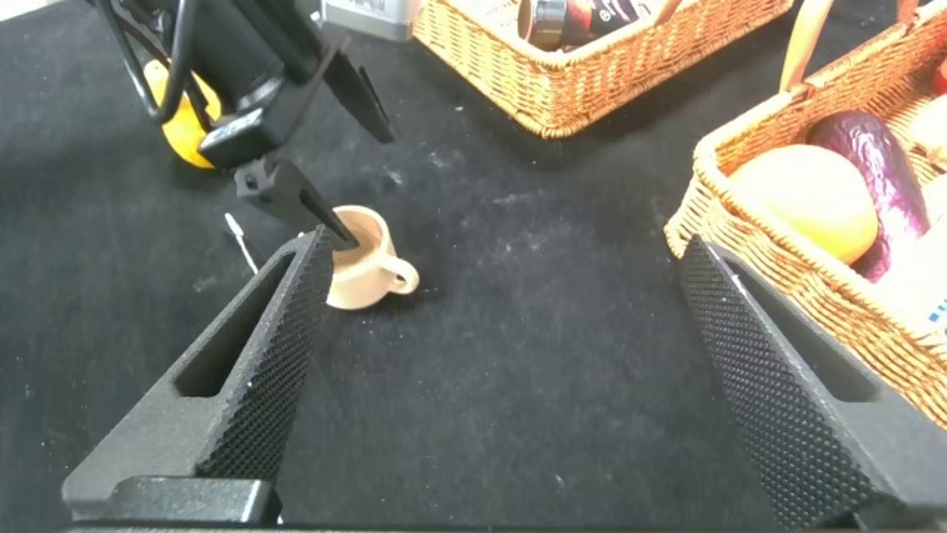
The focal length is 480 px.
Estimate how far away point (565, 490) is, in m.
0.232
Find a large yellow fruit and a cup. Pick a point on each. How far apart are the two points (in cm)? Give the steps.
Large yellow fruit: pixel (801, 178), depth ≈ 23.3 cm
Cup: pixel (373, 274), depth ≈ 27.8 cm
Gap in the image plane ≈ 22.3 cm
Depth gap = 27.8 − 23.3 = 4.5 cm
Total distance = √(gap in the image plane² + depth gap²) = √(22.3² + 4.5²) = 22.7 cm
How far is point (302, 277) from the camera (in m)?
0.110
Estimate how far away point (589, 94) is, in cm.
35.6
